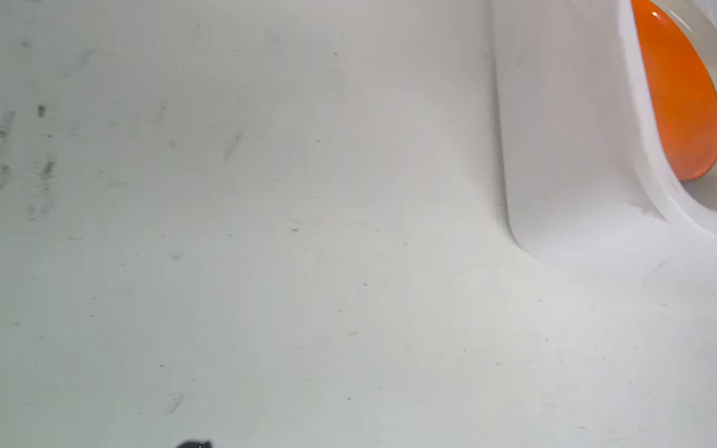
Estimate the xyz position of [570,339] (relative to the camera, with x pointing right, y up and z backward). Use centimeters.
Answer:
(14.6, -7.5, -35.4)

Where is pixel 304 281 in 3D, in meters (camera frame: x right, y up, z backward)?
(-0.025, -0.027, -0.301)

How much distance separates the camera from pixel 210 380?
27.4 centimetres

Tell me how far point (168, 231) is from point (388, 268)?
0.11 m

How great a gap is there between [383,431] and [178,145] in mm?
173

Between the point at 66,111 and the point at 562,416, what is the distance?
1.035ft

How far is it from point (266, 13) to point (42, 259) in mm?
168

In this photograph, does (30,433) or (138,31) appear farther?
(138,31)

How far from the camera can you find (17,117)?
0.28 meters

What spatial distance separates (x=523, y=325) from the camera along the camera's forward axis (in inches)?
13.53

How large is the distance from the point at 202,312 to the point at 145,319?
0.074 ft

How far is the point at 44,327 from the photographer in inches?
10.21

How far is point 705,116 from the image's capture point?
1.152 ft

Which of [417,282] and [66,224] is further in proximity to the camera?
[417,282]

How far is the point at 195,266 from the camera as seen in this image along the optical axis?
0.29 m

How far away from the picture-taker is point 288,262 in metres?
0.30

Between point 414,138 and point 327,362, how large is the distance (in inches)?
5.51

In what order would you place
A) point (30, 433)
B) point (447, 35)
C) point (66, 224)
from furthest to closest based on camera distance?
point (447, 35) > point (66, 224) > point (30, 433)

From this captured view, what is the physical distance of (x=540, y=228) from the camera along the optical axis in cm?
32.0

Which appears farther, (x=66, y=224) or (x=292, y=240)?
(x=292, y=240)

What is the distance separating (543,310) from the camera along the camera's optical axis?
1.154 feet

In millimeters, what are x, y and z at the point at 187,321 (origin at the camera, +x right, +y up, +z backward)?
(-74, -40, -278)

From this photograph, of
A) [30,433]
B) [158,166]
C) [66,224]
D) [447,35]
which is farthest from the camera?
[447,35]
